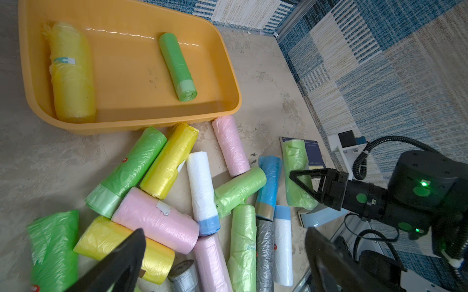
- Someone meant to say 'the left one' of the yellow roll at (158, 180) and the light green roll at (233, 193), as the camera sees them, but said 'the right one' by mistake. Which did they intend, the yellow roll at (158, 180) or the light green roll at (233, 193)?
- the yellow roll
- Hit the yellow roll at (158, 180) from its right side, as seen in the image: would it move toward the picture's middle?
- no
